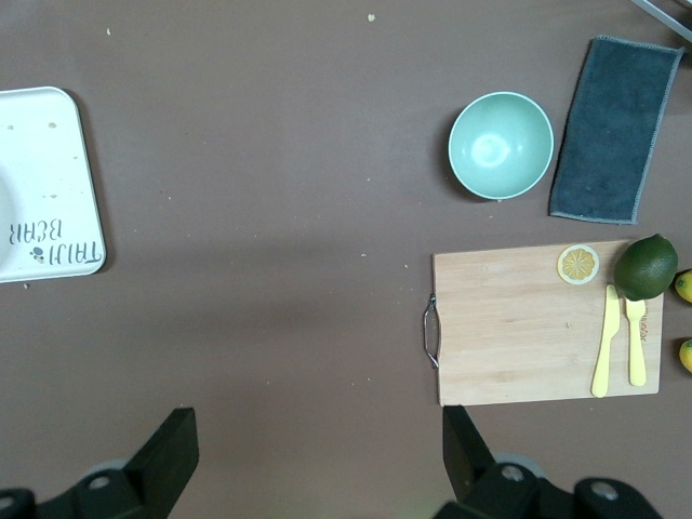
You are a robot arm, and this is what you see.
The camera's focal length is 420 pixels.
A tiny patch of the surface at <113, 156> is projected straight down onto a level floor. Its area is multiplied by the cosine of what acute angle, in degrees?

0

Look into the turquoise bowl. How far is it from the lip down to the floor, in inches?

1.4

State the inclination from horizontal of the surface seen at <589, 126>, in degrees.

1

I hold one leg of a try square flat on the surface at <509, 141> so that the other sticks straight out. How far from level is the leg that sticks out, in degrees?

74

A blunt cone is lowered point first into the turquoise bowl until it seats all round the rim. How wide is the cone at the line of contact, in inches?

4.7

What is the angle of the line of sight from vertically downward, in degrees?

10

